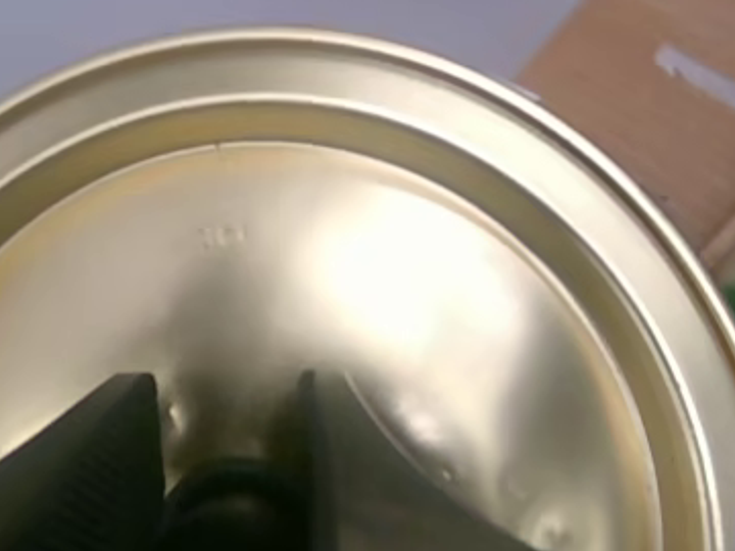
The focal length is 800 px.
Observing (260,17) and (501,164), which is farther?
(260,17)

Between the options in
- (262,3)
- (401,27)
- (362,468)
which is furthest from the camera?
(401,27)

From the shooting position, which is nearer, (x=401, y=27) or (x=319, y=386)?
(x=319, y=386)

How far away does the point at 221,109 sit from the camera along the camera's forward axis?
0.133 m

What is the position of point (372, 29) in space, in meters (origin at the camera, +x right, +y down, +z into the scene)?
(0.002, -0.107, 0.339)

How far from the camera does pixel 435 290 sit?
139 millimetres

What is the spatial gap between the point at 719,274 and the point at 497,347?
292mm

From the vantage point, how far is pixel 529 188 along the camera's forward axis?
5.25 inches

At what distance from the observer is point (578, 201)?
0.436ft

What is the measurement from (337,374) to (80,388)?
0.149 feet

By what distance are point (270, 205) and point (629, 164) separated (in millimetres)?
337

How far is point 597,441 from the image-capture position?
0.139m

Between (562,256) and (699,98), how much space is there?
341 mm

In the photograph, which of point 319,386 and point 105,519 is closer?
point 105,519

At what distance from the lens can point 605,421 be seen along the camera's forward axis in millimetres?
139

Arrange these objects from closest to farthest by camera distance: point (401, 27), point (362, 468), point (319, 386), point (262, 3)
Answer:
point (362, 468)
point (319, 386)
point (262, 3)
point (401, 27)

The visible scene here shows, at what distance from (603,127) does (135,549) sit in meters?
0.389

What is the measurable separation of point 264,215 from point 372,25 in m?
0.221

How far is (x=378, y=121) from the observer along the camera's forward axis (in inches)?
5.23

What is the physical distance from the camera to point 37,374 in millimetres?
139

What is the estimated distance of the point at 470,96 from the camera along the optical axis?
0.132 m

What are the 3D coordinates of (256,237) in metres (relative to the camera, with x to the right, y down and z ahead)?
(-0.020, -0.007, 0.139)

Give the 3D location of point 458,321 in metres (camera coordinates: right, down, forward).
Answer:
(0.016, 0.008, 0.139)
